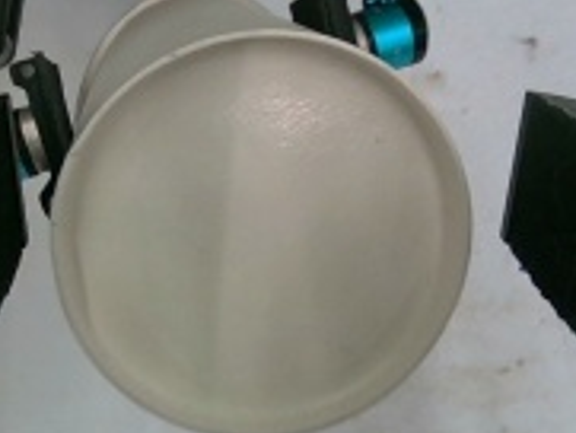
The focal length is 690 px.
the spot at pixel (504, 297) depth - 275 millimetres
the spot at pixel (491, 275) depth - 278 millimetres
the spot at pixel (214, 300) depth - 102 millimetres
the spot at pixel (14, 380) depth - 240 millimetres
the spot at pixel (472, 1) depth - 330 millimetres
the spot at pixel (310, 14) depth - 151 millimetres
